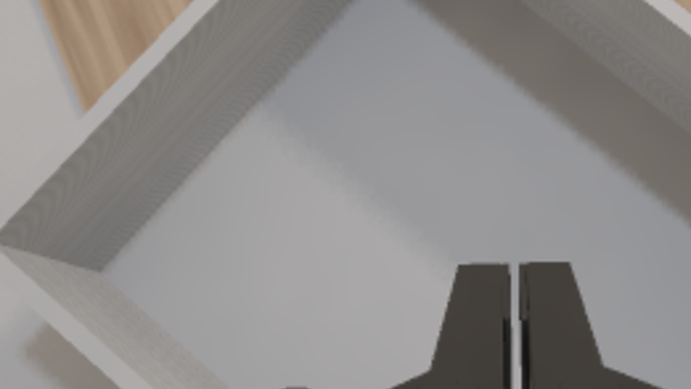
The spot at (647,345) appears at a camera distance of 24.7 centimetres.
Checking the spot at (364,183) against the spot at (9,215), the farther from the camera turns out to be the spot at (364,183).
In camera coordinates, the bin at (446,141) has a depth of 26.4 centimetres.
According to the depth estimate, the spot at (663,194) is 25.3 centimetres from the camera.
